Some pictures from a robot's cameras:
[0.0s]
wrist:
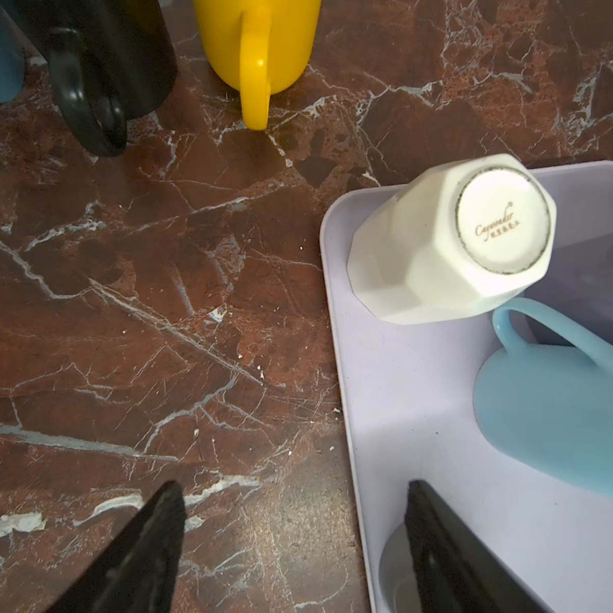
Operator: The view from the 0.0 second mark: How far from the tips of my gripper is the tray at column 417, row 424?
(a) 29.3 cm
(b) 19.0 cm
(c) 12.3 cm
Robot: (b)
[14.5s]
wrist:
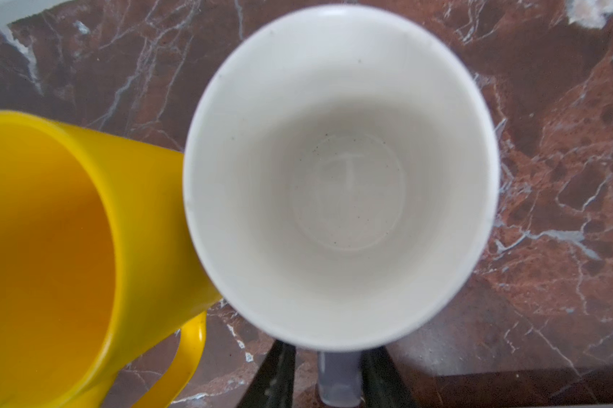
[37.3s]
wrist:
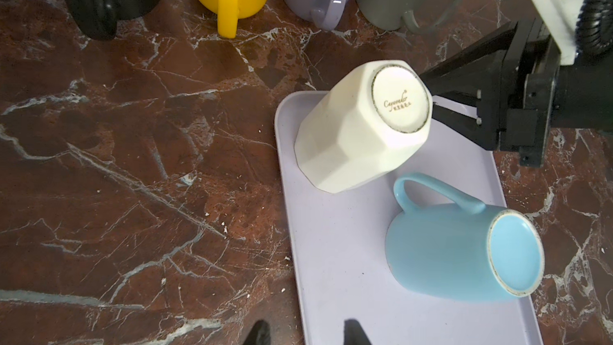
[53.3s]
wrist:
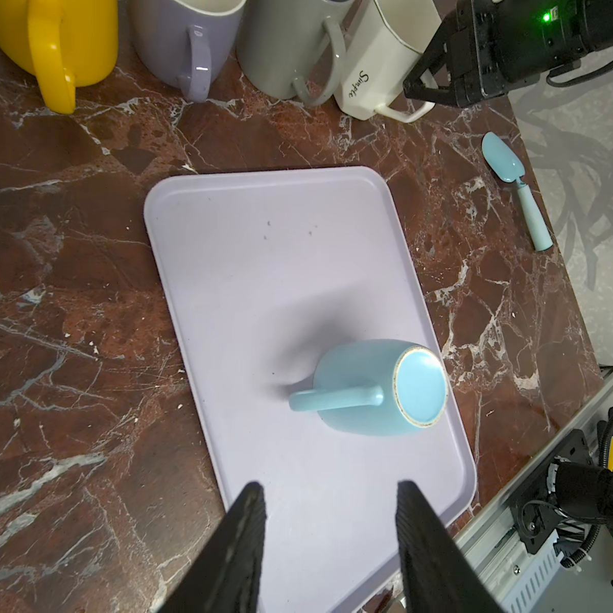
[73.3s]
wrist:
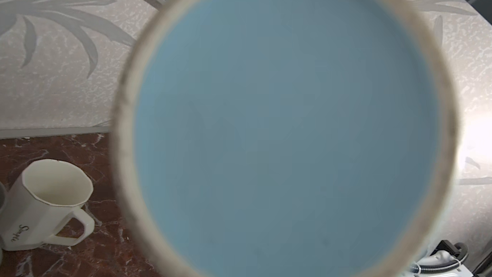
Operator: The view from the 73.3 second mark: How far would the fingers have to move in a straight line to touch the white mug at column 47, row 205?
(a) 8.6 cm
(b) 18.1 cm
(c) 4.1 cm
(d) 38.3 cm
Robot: (d)
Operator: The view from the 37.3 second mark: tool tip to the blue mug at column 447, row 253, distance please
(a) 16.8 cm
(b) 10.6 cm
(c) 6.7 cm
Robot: (a)
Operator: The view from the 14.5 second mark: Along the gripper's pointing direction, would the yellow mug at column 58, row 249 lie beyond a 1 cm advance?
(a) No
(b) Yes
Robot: (b)
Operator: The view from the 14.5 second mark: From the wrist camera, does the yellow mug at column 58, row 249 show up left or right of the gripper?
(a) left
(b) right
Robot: (a)
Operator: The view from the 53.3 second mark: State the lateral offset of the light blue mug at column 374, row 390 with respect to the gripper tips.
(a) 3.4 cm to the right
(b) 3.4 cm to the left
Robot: (a)
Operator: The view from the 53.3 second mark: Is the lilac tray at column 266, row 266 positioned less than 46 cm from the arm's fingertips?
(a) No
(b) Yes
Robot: (b)
